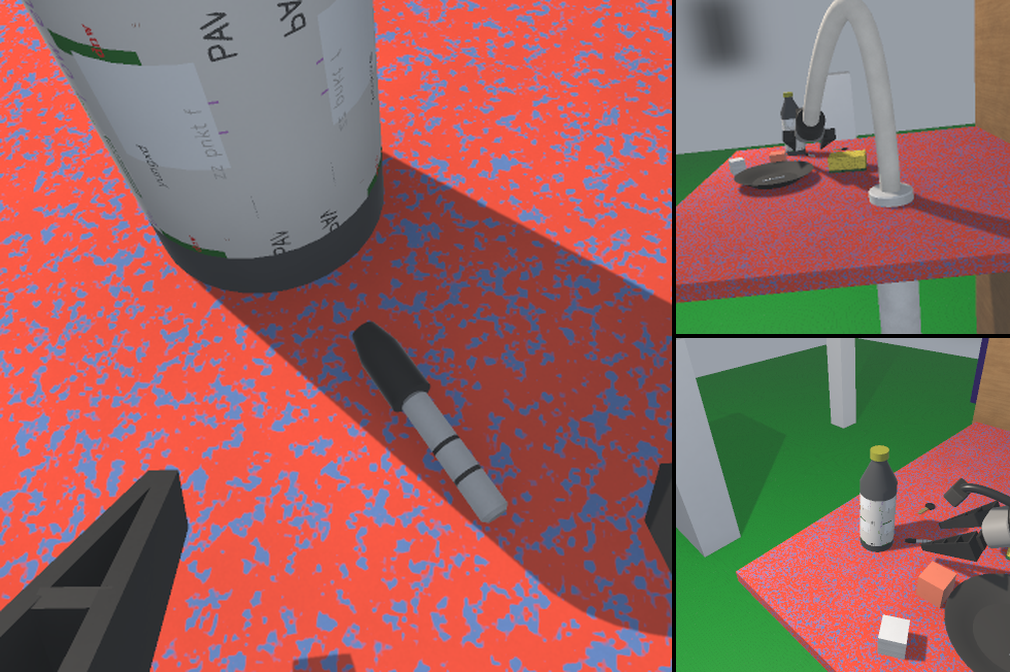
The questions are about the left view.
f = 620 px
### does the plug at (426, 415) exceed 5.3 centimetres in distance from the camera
Yes.

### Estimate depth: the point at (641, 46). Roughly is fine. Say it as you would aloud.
Nineteen centimetres.

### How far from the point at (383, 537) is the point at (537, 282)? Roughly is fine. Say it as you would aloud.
Seven centimetres.

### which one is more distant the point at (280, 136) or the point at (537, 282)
The point at (537, 282).

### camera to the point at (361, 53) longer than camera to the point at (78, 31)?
Yes.

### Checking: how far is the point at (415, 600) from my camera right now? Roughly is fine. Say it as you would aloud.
Twelve centimetres.

